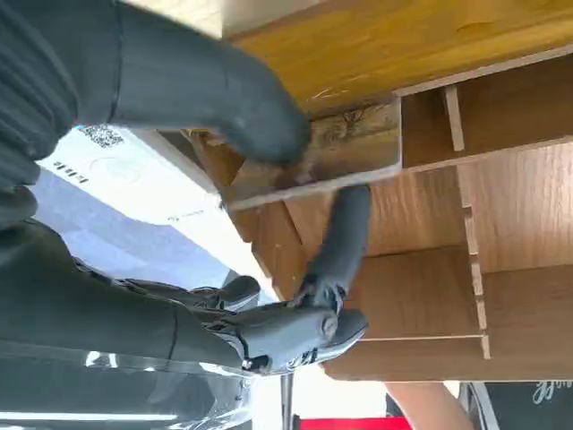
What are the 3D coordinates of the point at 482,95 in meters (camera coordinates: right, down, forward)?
(0.081, -0.050, 0.157)

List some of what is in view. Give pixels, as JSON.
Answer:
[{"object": "card", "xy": [324, 152]}]

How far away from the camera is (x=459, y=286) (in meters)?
0.222

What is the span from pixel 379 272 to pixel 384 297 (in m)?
0.018

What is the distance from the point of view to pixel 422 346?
9.32 inches

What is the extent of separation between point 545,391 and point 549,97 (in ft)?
2.656

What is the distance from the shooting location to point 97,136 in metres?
0.231

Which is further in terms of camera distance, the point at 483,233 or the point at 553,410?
the point at 553,410

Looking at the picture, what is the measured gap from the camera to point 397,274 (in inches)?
9.57

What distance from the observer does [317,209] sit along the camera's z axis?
9.54 inches

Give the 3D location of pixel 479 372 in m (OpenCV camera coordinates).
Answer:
(0.111, 0.090, 0.216)

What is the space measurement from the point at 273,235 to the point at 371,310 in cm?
7.7

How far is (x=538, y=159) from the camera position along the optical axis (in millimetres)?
192

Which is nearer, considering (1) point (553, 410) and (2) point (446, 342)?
(2) point (446, 342)

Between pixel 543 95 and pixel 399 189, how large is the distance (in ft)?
0.292

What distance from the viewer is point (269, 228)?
220 mm

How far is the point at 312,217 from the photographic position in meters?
0.247
